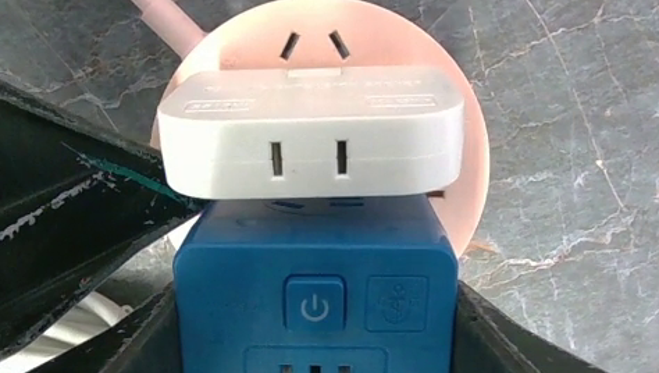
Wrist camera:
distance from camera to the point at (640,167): 20.5 cm
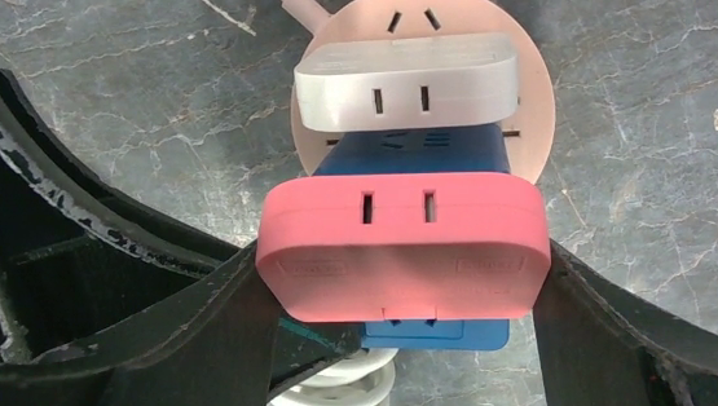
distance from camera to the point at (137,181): 26.9 cm
